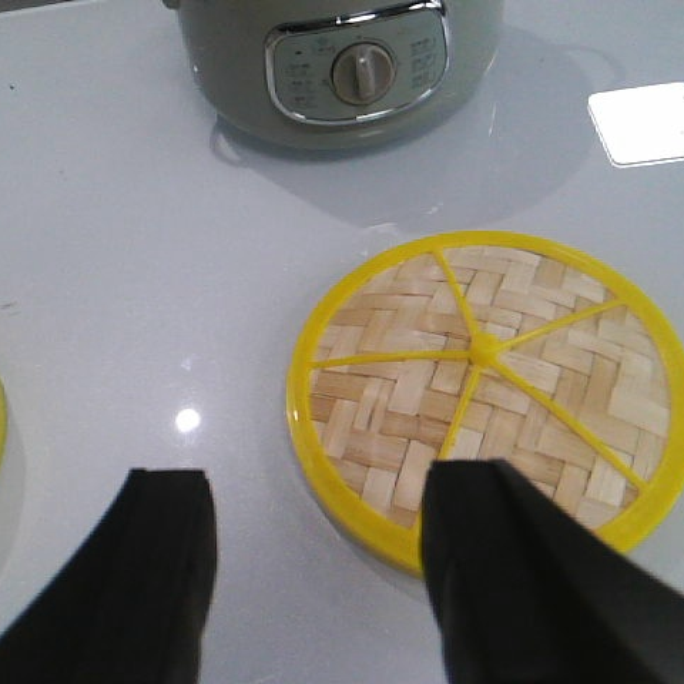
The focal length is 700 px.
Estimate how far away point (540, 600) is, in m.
0.079
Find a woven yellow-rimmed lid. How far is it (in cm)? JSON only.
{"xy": [466, 345], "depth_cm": 38.2}
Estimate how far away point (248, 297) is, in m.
0.474
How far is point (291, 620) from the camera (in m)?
0.351
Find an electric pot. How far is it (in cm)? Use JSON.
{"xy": [321, 74], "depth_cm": 45.7}
